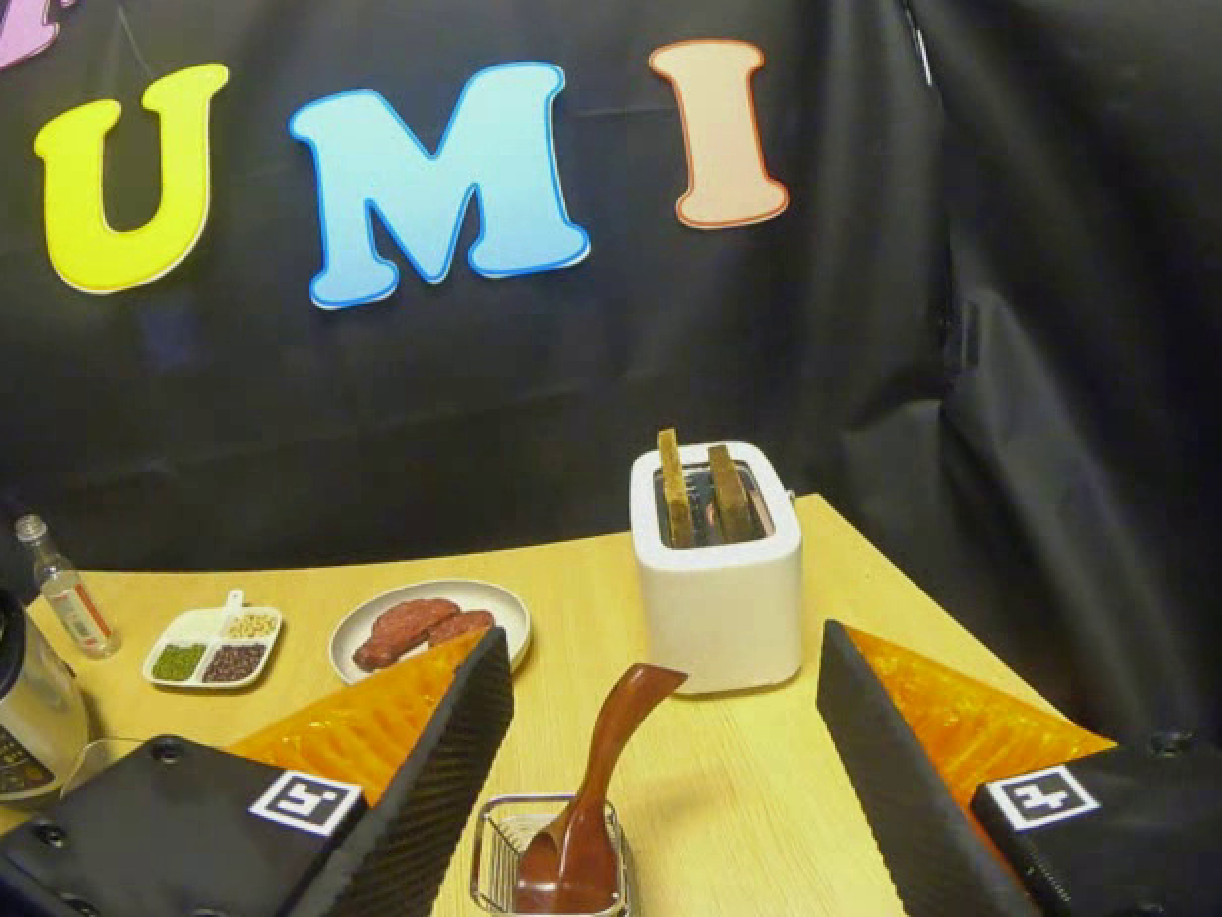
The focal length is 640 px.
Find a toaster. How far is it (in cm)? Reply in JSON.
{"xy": [715, 590], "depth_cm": 41.7}
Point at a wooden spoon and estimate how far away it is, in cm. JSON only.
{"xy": [594, 798], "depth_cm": 24.1}
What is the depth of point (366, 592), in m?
0.632
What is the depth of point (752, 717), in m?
0.416
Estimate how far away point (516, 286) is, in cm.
75.7
